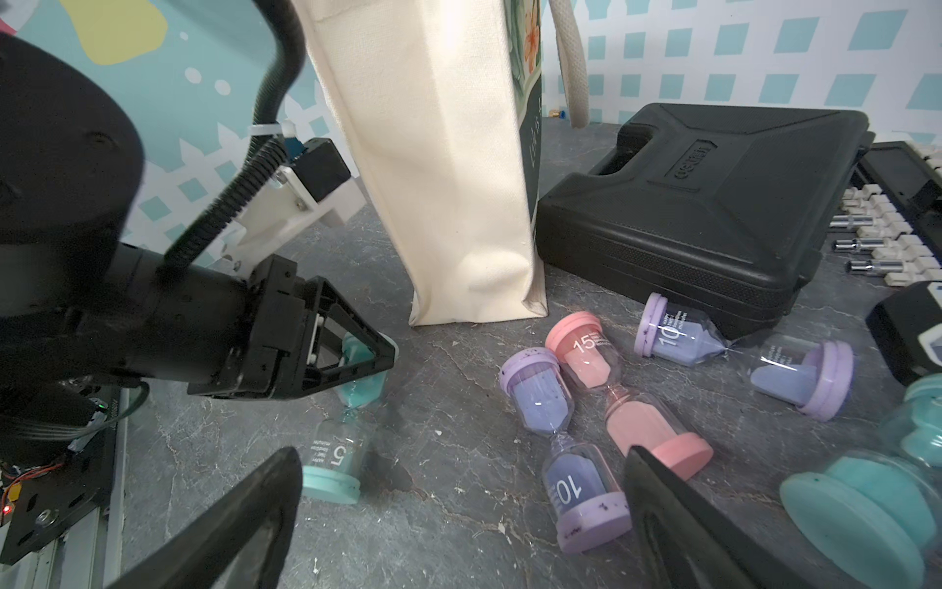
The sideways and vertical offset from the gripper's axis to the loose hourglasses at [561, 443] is 2.2 inches right and 2.9 inches down.
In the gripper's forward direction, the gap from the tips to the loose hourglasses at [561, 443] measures 2.8 inches.
